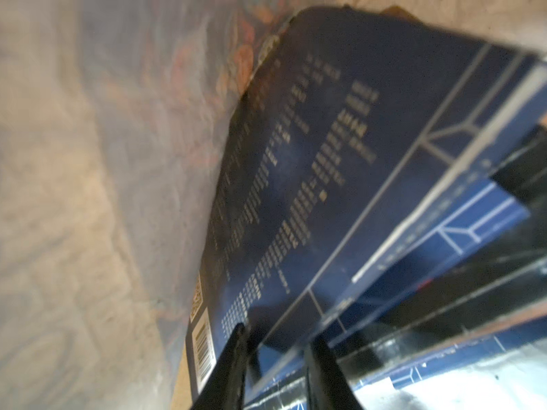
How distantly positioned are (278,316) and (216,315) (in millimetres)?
59

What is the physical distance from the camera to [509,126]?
0.05 m

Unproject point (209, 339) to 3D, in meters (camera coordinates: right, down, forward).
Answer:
(-0.038, 0.075, 0.138)

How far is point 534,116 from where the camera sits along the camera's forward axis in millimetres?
46

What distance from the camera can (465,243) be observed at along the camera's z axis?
68 mm

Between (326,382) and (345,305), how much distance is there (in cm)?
2.1

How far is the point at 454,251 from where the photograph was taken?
0.07 metres

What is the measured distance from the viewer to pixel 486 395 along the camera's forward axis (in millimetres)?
129

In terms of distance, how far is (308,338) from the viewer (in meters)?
0.08

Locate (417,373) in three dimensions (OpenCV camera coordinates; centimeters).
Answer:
(9.7, 10.6, 15.4)

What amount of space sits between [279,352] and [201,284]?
0.09 metres

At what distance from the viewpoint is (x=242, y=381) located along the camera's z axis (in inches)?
3.30

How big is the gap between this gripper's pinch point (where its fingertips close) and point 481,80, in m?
0.10

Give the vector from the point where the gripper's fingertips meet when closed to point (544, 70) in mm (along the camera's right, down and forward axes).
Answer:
(50, -74, -52)

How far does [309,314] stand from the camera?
0.271 feet

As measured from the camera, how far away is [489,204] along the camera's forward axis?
0.210 feet

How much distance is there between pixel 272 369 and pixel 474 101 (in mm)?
101

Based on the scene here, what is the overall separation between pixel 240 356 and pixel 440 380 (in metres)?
0.15

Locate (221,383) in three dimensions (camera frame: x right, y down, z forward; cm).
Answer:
(-1.5, 4.7, 6.5)
